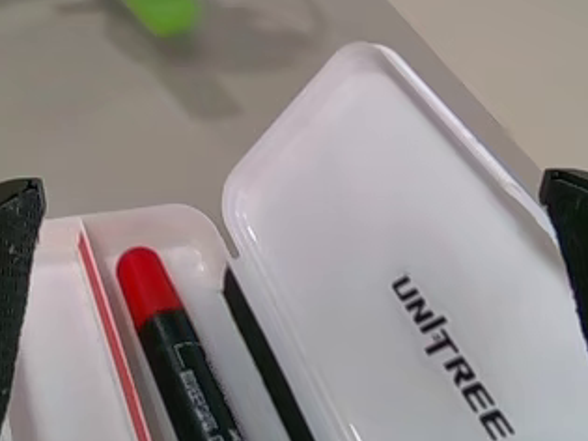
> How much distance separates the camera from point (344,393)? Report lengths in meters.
0.215
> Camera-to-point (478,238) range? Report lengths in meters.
0.195
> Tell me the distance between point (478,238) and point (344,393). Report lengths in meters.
0.059
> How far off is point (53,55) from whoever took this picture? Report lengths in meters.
0.350
